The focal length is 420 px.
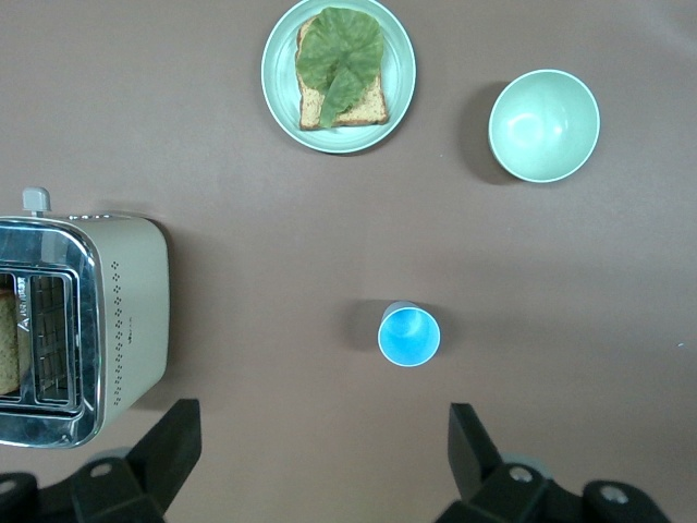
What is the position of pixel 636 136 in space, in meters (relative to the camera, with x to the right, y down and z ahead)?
(0.384, -0.175, 0.565)

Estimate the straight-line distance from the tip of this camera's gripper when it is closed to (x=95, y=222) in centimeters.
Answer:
43.8

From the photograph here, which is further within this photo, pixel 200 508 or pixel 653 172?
pixel 200 508

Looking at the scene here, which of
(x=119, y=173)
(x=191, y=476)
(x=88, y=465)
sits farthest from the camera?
(x=191, y=476)

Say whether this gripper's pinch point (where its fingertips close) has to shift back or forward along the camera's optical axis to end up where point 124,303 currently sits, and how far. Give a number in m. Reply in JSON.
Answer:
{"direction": "forward", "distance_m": 0.321}

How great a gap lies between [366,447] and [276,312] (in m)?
0.247

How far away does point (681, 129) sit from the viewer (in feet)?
1.845

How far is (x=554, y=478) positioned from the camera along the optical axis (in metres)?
0.638

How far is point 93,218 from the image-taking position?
505 millimetres

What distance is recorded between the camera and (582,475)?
2.088 feet

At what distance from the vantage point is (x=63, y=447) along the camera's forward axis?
46.9 centimetres

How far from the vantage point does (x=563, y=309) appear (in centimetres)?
60.1

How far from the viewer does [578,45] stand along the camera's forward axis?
550 millimetres

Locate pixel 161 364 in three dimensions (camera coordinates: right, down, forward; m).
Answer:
(-0.267, 0.138, 0.590)

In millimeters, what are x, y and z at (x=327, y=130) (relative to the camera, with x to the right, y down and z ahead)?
(-33, -182, 563)

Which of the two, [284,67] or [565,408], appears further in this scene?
[565,408]

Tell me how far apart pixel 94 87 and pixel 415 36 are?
44.0 centimetres

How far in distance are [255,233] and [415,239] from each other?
22.5 cm

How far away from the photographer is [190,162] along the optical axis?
0.583m

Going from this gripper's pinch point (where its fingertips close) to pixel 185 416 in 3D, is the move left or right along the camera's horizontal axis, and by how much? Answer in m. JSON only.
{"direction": "left", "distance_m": 0.045}

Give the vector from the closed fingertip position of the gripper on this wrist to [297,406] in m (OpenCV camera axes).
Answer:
(-0.071, 0.148, 0.467)

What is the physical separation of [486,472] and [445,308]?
1.644 ft

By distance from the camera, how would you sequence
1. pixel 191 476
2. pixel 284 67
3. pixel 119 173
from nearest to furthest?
pixel 284 67
pixel 119 173
pixel 191 476

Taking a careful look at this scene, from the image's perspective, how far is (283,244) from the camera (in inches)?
23.49

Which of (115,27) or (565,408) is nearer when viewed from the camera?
(115,27)

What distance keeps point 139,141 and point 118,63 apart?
0.104 m

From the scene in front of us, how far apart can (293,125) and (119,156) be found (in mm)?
250
